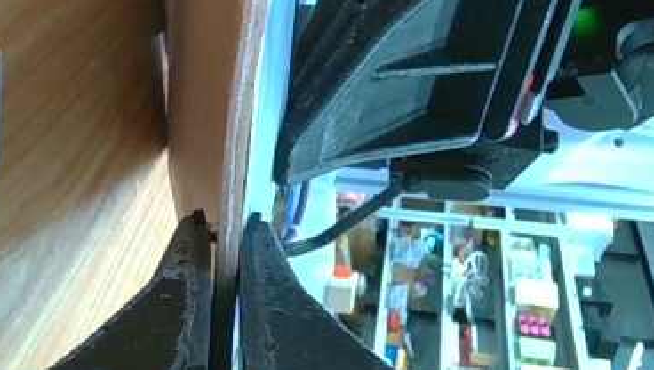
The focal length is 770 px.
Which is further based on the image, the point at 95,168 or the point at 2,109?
the point at 95,168

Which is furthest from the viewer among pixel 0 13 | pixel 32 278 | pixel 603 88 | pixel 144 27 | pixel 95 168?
pixel 603 88

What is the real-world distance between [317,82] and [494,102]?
0.232 feet

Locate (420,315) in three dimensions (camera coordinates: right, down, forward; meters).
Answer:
(0.573, 0.825, 5.045)

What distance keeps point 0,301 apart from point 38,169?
3.2 cm

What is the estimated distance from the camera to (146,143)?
24.9 cm

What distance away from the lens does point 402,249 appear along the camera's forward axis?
5.402 m

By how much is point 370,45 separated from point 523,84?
63mm

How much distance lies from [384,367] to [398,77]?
5.15 inches

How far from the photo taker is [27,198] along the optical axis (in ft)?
0.566

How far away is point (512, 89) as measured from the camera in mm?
230

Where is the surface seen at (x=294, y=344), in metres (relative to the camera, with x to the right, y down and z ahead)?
(-0.004, 0.018, 0.088)

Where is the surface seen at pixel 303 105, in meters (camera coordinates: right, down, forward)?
(-0.006, -0.019, 0.182)

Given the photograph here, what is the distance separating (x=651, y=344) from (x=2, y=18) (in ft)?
18.246

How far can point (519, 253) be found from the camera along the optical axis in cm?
549.1

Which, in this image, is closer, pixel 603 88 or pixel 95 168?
pixel 95 168

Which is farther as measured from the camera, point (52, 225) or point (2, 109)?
point (52, 225)

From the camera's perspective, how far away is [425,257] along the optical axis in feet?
17.674

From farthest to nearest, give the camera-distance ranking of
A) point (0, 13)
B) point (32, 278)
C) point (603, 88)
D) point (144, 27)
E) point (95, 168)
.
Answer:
point (603, 88)
point (144, 27)
point (95, 168)
point (32, 278)
point (0, 13)

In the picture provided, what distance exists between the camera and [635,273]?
18.246ft

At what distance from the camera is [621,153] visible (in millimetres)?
439

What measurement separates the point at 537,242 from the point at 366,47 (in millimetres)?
5597

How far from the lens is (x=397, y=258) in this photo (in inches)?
210.58
